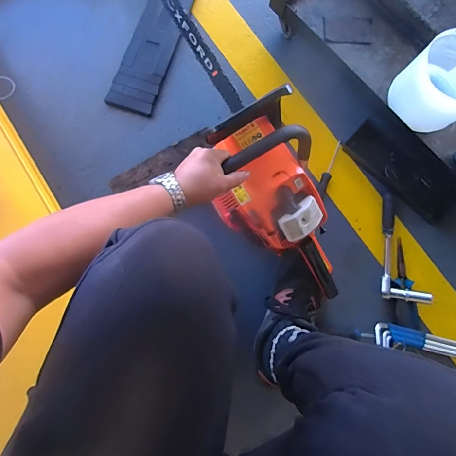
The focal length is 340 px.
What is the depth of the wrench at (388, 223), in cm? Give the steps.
Edge pixels: (384, 193), (430, 304)
True size across the view ≈ 27.0 cm
Size in the image = √((430 − 384)² + (304 − 193)²) = 120 px
Distance = focal length × true size ÷ size in the image = 340 × 27.0 ÷ 120 = 76.5 cm
